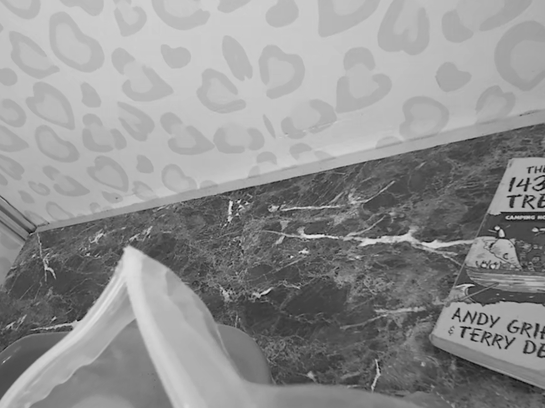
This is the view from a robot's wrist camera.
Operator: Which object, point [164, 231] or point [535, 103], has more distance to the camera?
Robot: Point [164, 231]
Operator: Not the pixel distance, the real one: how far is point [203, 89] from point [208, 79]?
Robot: 0.017 metres
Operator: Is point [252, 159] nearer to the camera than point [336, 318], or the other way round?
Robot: Point [336, 318]
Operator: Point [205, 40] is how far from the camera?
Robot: 0.526 metres
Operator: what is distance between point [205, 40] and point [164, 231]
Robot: 0.266 metres
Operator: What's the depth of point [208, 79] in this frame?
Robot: 0.561 metres
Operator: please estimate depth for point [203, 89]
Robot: 0.573 metres
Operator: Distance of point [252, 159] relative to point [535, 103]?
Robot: 0.355 metres
